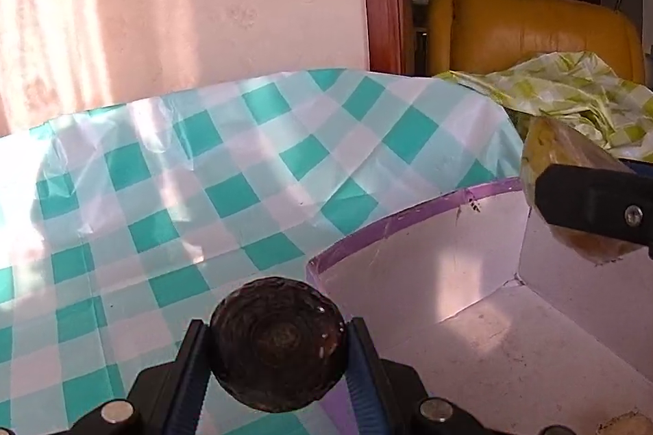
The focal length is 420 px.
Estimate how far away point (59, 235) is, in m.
0.51
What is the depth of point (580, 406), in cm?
24.1
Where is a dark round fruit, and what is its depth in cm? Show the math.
Location: (279, 335)
Endpoints: (211, 348), (346, 341)
Apparent span = sqrt((346 - 211)^2 + (348 - 341)^2) = 135 px
Actual span ≈ 3.7 cm
Distance from the camera = focal length * actual span / apparent span = 420 * 3.7 / 135 = 11.5 cm
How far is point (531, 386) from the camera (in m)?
0.27
